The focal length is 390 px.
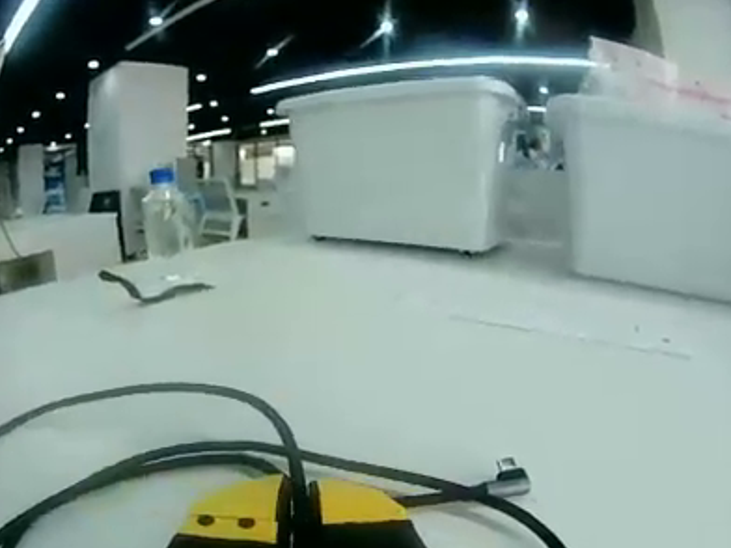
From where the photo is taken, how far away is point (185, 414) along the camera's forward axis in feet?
0.602

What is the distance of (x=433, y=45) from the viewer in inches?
162.73

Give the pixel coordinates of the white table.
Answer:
(593,401)

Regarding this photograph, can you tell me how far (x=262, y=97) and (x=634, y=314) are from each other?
17.257 ft

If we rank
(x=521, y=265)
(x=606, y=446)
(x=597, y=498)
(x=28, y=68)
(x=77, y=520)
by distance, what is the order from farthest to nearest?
(x=28, y=68) > (x=521, y=265) > (x=606, y=446) > (x=597, y=498) > (x=77, y=520)

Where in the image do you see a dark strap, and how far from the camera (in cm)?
(165, 293), 39.7 cm

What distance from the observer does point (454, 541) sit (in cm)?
11.5

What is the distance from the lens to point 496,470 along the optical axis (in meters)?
0.153

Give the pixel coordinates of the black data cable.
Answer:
(127, 390)

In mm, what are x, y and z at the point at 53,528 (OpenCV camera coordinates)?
(-114, 97, 89)

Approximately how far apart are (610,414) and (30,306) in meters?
0.552

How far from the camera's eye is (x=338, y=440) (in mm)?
175

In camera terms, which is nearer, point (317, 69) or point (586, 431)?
point (586, 431)

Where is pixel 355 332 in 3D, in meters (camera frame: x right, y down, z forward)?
(-0.008, 0.046, 0.311)

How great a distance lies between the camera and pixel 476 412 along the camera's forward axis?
0.654 ft

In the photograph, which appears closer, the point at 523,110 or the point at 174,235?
the point at 174,235

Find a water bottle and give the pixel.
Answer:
[163, 207]

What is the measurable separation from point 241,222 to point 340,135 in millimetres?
2665

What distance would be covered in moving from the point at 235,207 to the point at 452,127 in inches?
109.02

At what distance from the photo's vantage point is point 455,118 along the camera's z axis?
1.810ft

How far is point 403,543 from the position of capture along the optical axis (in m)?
0.067
